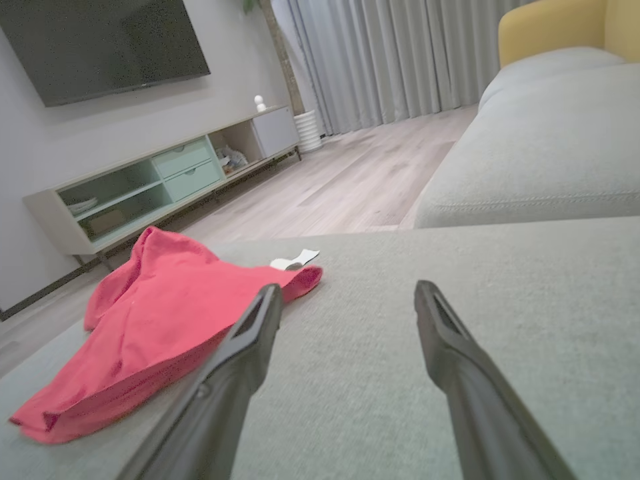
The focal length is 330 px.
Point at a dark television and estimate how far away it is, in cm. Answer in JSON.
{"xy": [99, 47], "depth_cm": 185.7}
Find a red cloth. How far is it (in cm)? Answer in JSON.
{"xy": [167, 304], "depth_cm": 32.0}
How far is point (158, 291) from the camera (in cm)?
33.9
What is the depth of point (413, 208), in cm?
139.4
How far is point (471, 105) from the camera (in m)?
3.16
